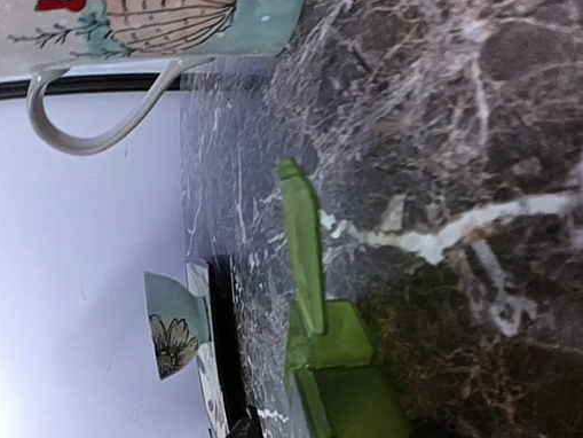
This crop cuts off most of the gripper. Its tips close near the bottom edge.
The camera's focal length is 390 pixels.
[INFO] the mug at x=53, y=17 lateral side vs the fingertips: left
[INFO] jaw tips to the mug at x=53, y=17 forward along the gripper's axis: 6.5 cm
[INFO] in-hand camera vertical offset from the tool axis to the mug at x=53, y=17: up: 11.5 cm
